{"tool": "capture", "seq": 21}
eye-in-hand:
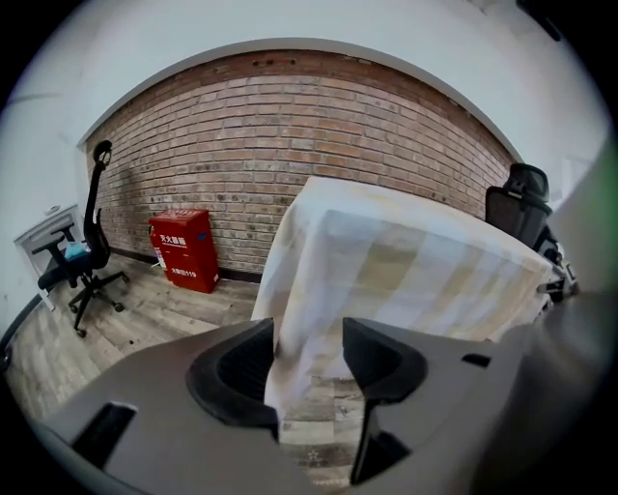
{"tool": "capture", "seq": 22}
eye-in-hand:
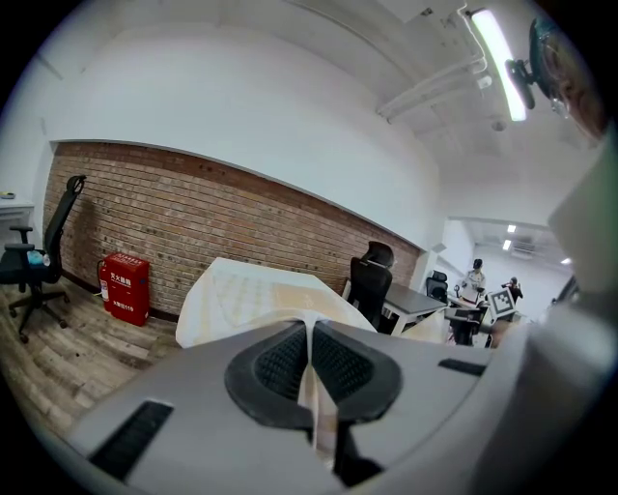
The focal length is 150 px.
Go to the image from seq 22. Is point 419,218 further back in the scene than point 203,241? Yep
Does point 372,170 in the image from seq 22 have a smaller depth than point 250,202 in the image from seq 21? Nope
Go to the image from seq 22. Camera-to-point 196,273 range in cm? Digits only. 103.1
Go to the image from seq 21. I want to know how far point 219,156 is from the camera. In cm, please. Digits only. 65.6
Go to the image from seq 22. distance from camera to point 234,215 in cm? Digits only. 109.5
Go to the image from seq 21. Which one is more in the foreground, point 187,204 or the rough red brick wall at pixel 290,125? rough red brick wall at pixel 290,125
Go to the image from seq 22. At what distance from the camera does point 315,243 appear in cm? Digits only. 143.4
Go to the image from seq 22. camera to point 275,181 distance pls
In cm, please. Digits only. 118.4
